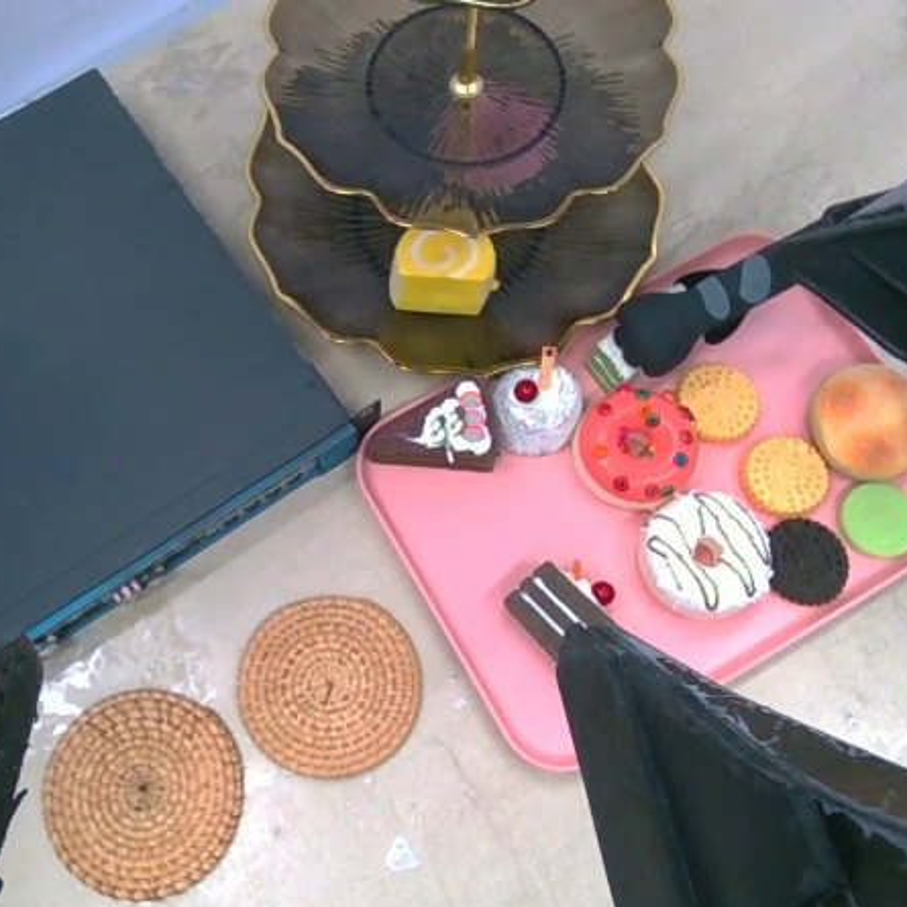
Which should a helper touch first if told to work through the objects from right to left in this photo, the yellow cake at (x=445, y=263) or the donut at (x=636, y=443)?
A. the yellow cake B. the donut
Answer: B.
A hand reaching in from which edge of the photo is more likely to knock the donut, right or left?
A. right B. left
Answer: A.
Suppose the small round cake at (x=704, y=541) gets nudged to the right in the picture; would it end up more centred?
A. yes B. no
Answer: B.
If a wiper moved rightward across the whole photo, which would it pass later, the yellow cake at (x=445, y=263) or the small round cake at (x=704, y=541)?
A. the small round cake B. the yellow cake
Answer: A.
